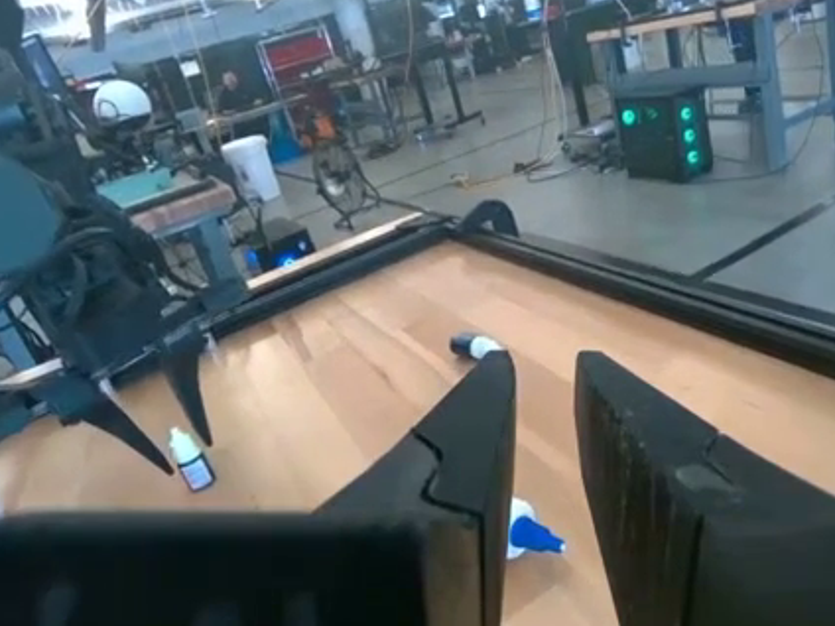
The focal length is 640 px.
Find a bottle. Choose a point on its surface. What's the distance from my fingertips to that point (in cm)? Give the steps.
Where the fingertips would meet: pixel (551, 391), depth: about 10.9 cm
Bottle: pixel (190, 457), depth: about 44.2 cm
Ahead = object depth - fingertip depth = 44.2 - 10.9 = 33.3 cm
Right of the fingertips: about -21.8 cm
Down from the fingertips: about 10.3 cm
Straight-line distance = sqrt(ahead^2 + right^2 + down^2) = sqrt(33.3^2 + (-21.8)^2 + 10.3^2) = 41.1 cm
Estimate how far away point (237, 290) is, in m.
0.45
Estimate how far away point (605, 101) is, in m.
4.27
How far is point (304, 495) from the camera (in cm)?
40.7
